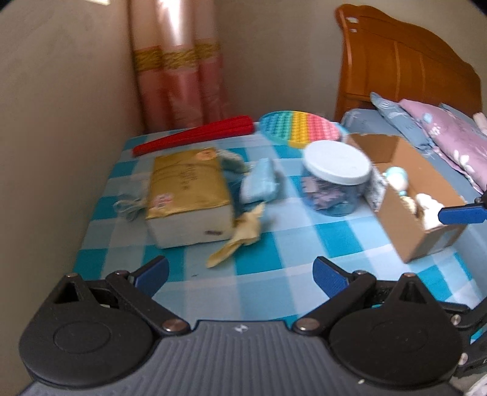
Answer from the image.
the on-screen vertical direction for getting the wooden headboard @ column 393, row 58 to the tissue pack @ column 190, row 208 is down
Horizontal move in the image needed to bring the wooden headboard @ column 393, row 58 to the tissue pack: left.
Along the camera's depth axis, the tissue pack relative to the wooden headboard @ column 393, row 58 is closer.
